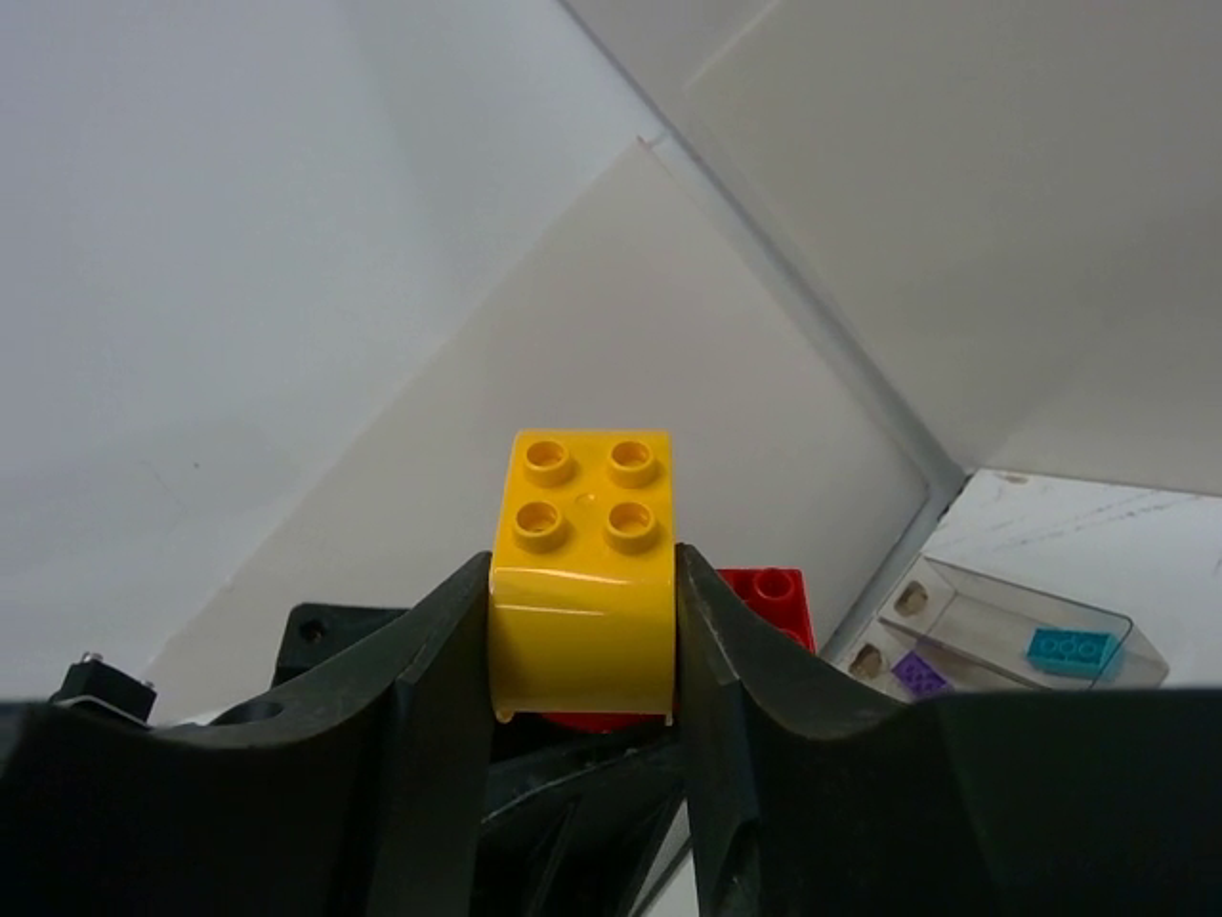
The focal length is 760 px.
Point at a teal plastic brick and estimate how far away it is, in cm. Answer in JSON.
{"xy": [1079, 654], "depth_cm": 60.5}
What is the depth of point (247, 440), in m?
0.700
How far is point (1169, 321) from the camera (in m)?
0.529
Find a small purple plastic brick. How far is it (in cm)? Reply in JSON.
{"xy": [919, 677], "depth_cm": 70.6}
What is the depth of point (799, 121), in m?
0.648
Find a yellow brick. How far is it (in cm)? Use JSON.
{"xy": [583, 554], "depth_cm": 12.9}
